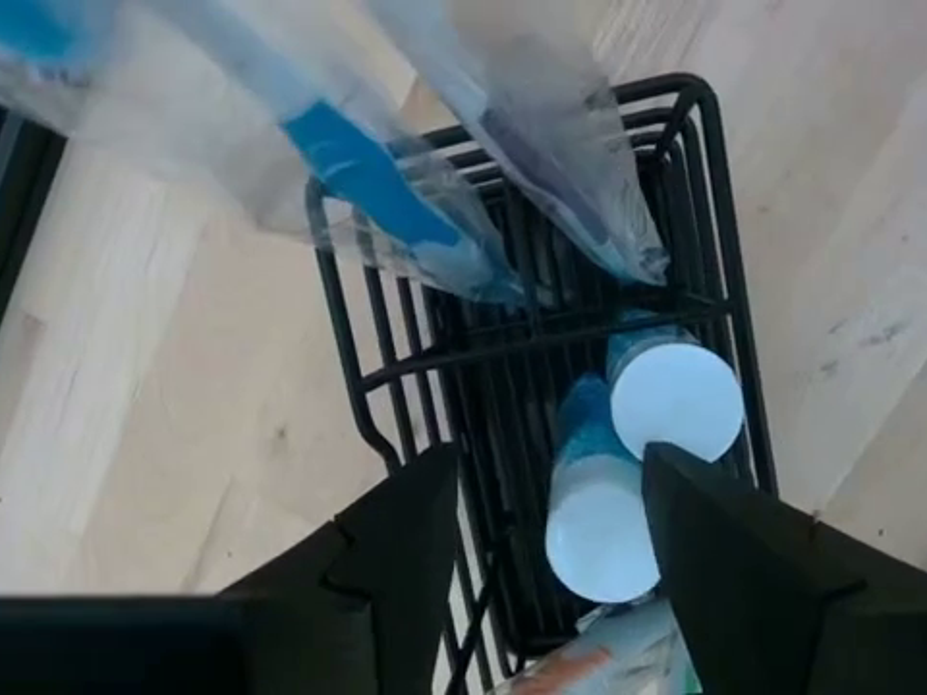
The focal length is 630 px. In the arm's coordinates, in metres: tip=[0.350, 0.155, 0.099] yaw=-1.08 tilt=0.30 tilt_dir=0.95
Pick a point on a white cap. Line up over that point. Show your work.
White cap: at (597, 539)
Spot straight below the gripper: (561, 393)
Gap right in the picture ≈ 0.010 m
Gap up in the picture ≈ -0.015 m
Picture right, in the arm's axes = (cos(yaw), sin(yaw)) = (cos(-1.08), sin(-1.08)) = (0.471, -0.882)
Picture up, in the arm's axes = (-sin(yaw), cos(yaw)) = (0.882, 0.471)
Move = gap right * picture right + gap up * picture up = 0.010 * (0.471, -0.882) + (-0.015) * (0.882, 0.471) = (-0.009, -0.016) m
New position = tip + move = (0.350, 0.155) + (-0.009, -0.016) = (0.341, 0.139) m
Distance to move = sqrt((-0.009)^2 + (-0.016)^2) = 0.018 m
Already lined up (within 0.02 m)? 0.018 < 0.02, so yes
